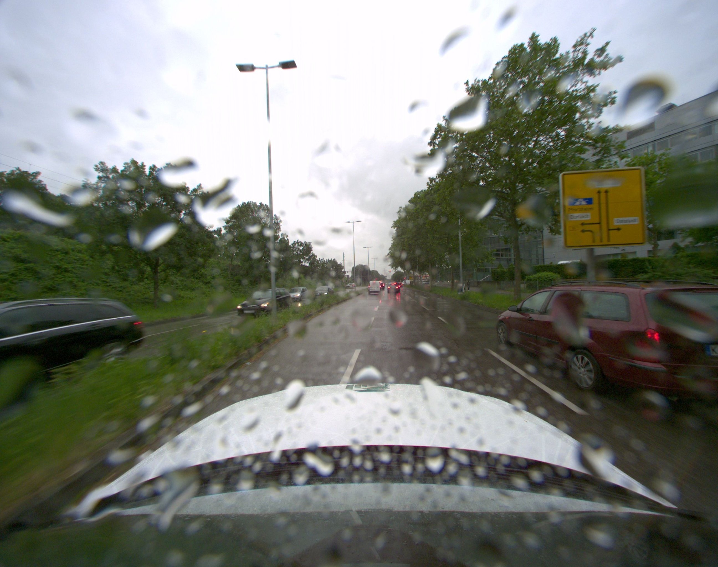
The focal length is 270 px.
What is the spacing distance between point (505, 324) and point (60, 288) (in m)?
26.5

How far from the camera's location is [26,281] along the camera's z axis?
16.7 metres

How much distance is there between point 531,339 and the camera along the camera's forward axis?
499 centimetres

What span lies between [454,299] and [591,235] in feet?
42.5

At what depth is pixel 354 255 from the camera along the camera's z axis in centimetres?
3804

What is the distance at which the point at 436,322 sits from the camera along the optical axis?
10152 mm

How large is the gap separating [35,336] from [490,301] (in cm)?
1744

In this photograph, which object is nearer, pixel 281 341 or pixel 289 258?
pixel 281 341

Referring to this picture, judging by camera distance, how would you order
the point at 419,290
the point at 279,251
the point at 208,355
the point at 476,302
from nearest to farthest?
the point at 208,355 → the point at 476,302 → the point at 279,251 → the point at 419,290

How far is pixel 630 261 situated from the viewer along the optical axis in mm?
25898

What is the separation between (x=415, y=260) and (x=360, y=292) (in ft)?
56.2

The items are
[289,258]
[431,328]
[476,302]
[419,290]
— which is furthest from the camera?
[419,290]

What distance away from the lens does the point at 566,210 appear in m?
9.35

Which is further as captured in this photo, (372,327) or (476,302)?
(476,302)

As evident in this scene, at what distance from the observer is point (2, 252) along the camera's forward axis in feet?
58.2

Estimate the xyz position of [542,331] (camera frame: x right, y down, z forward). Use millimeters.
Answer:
(3101, 852, 4671)

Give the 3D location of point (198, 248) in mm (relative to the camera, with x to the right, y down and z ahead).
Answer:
(-11144, -2225, 18042)

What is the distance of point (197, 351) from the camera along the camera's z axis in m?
4.69

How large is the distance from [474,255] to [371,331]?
21.0m

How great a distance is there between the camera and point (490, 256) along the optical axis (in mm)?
27565

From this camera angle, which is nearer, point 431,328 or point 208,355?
point 208,355

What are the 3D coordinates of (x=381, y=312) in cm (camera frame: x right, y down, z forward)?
(92, 160, 1402)

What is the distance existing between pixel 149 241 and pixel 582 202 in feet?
74.0
